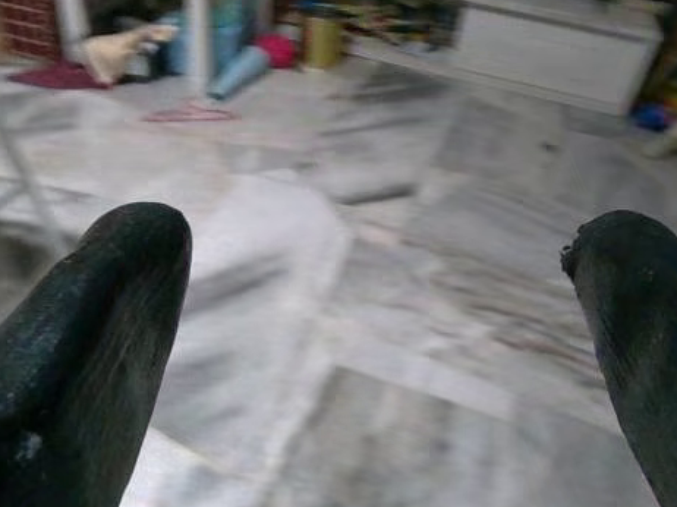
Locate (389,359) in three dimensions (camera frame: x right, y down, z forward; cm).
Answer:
(8.6, 17.9, 103.6)

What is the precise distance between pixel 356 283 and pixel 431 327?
0.545 feet

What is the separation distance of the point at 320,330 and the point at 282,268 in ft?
0.55

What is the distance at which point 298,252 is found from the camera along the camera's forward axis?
121.1cm

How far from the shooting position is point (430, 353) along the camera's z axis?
1.05 metres

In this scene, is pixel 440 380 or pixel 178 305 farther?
pixel 440 380

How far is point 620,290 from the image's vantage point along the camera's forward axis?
85mm

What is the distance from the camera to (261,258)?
1.19 meters

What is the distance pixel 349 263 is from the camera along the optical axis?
120.3cm

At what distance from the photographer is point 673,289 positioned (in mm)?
75

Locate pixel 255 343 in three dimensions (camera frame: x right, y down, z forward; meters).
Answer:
(-0.141, 0.152, 1.035)

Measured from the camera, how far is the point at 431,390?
99.9cm

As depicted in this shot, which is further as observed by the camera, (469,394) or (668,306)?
(469,394)

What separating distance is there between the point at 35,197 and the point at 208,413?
47.4 centimetres

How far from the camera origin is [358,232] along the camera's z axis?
1.28 m

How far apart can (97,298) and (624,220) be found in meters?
0.08

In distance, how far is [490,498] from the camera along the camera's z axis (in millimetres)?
884

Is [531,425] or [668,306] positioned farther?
[531,425]

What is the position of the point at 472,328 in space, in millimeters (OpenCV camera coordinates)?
(244, 136, 1106)

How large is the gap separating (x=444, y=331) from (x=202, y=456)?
46.5 centimetres

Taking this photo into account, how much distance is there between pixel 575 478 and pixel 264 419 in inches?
18.54
